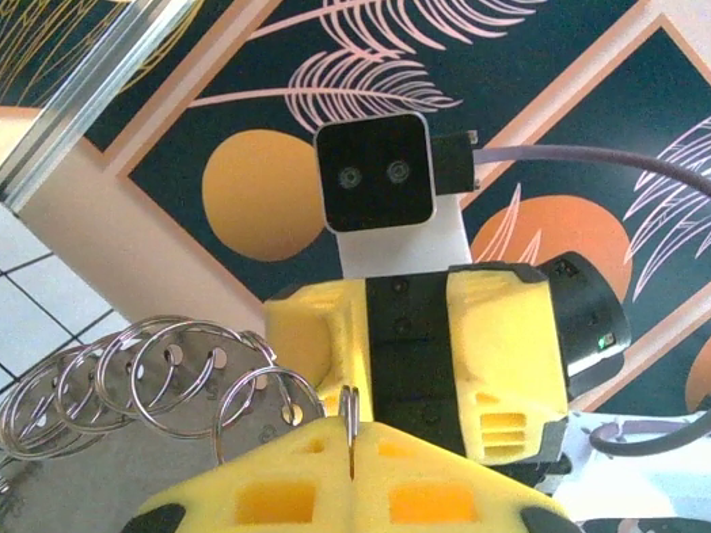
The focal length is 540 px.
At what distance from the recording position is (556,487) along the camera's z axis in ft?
0.972

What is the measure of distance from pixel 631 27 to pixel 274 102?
0.448 meters

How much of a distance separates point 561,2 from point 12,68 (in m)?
0.622

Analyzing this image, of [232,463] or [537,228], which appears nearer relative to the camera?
[232,463]

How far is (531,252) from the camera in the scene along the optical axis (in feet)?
2.394

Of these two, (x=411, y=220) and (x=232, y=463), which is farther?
(x=411, y=220)

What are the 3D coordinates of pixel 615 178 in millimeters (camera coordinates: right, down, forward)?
(337, -115, 700)

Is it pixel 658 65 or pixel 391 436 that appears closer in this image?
pixel 391 436

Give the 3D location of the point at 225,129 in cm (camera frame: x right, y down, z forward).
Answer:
(-16.9, -17.9, 69.1)

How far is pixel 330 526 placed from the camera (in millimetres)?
61

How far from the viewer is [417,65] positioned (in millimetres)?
667

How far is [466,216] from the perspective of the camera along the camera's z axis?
717 millimetres

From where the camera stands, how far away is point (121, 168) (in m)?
0.707

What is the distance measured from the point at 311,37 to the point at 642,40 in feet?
1.331

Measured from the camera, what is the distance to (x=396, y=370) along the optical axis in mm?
189

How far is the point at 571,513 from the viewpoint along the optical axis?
1.017ft

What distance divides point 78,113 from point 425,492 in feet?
2.383
